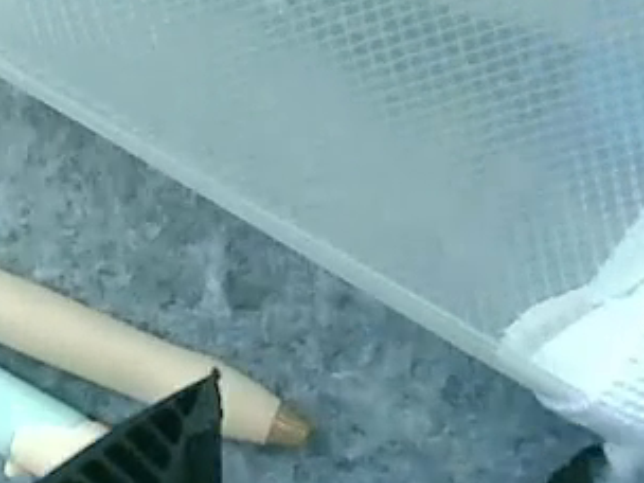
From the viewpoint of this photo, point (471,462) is 151 mm away.
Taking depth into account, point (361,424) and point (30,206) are 65 mm apart.
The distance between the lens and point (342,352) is 152 mm.
